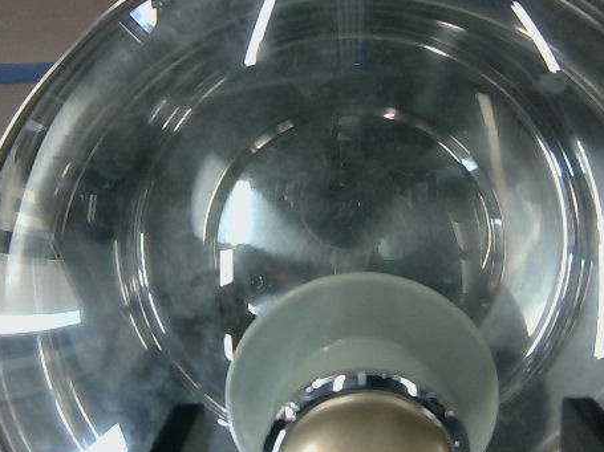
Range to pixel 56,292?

The depth is 21.1 cm.

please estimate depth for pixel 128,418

About 23.4 cm.

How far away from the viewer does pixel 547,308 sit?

That's 25.1 cm.

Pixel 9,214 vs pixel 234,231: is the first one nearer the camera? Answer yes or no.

yes

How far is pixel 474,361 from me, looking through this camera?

Close to 15.5 cm.

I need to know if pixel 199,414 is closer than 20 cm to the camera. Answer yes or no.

yes

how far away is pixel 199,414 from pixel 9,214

Just about 9.0 cm.

